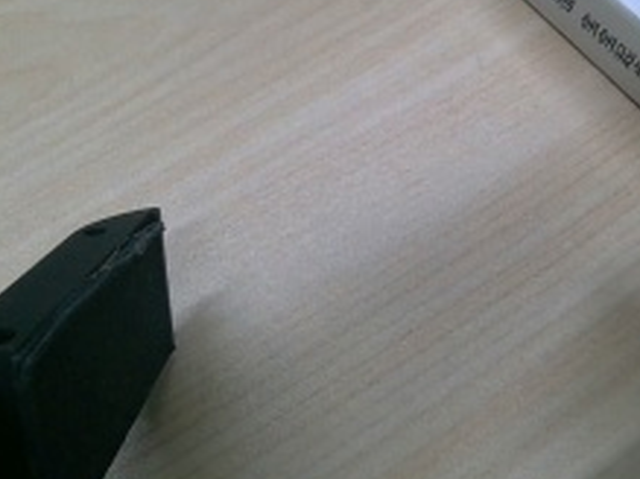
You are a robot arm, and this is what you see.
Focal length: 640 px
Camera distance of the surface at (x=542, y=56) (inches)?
4.9 inches.

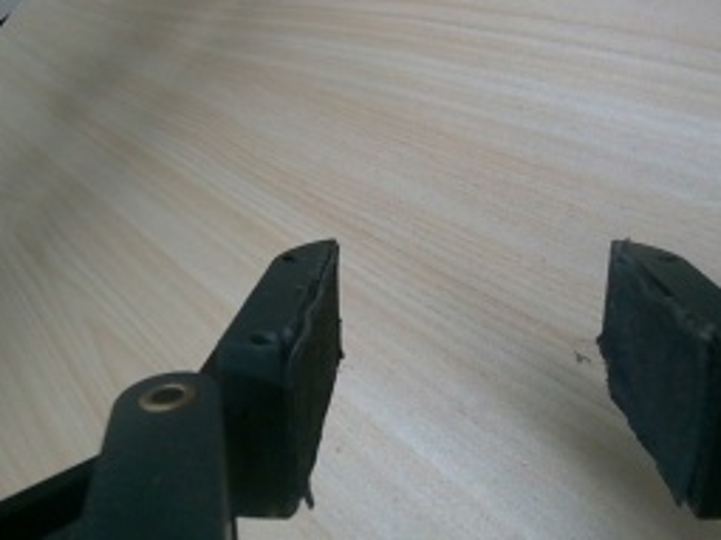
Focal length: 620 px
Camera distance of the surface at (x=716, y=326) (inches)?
2.4 inches.

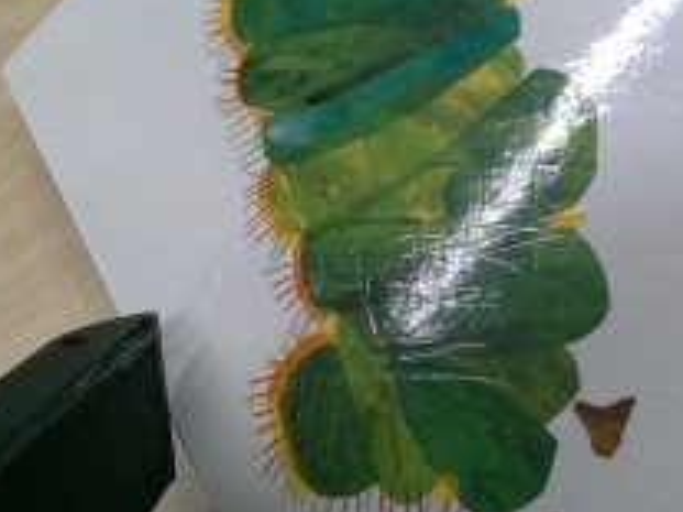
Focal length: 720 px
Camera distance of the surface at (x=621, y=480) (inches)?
2.5 inches.

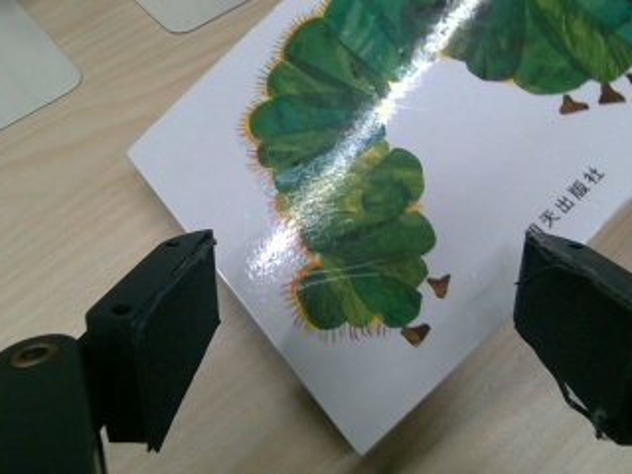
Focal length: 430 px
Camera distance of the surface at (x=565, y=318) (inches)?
3.1 inches.

